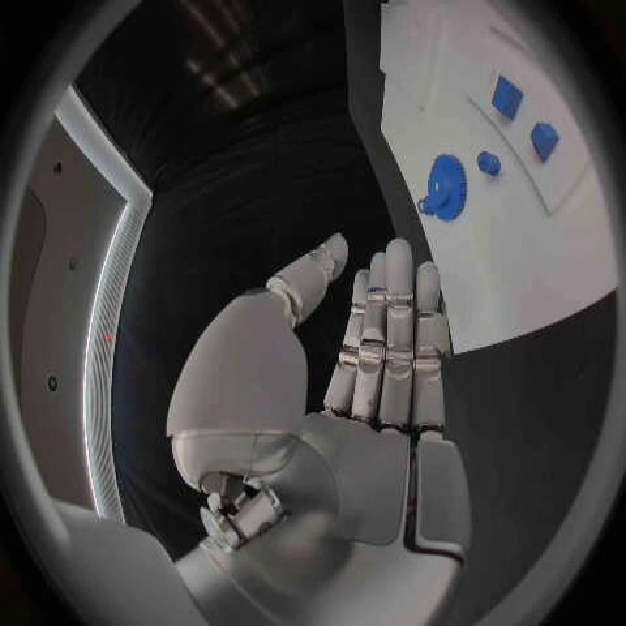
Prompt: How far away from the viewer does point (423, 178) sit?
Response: 20.1 centimetres.

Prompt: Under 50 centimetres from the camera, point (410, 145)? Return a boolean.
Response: True

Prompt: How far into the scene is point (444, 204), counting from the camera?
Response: 15.0 centimetres.

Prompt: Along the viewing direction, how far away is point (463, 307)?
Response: 16.5 centimetres.

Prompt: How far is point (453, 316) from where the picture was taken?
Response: 18.8 centimetres.

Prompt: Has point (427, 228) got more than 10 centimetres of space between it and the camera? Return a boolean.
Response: True

